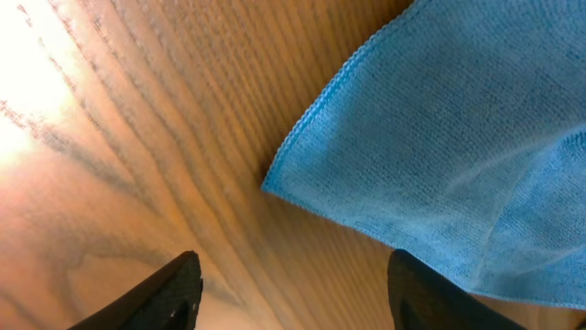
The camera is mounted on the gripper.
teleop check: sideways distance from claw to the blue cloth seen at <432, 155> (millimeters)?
64 to the right
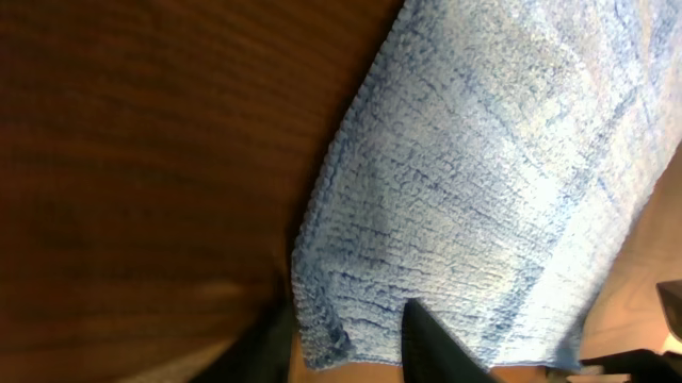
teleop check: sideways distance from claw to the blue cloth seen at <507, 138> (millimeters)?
63 to the right
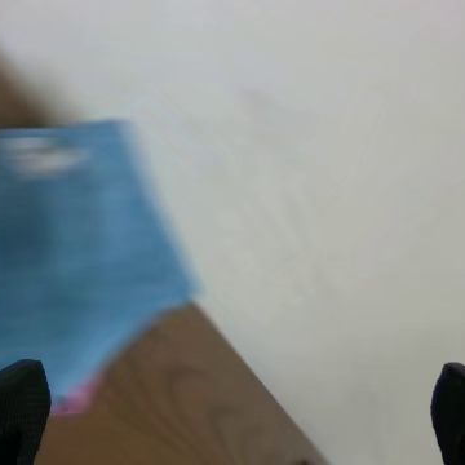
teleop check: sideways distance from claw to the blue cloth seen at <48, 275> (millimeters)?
87 to the left
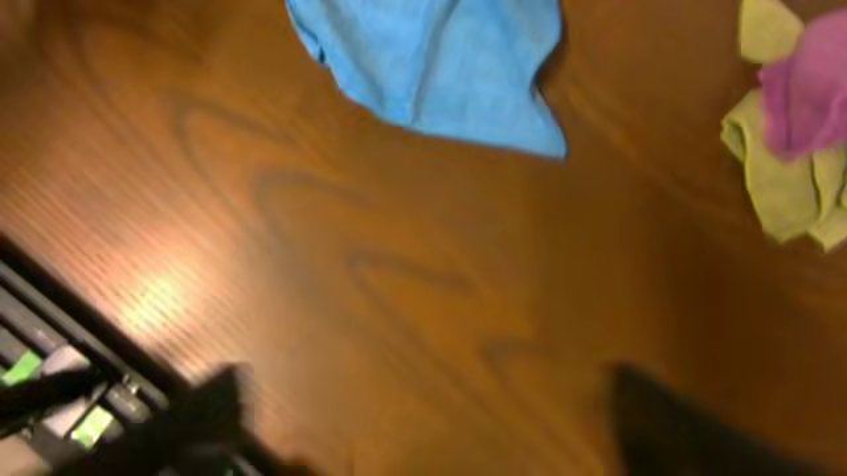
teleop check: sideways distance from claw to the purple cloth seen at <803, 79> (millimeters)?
314 to the right
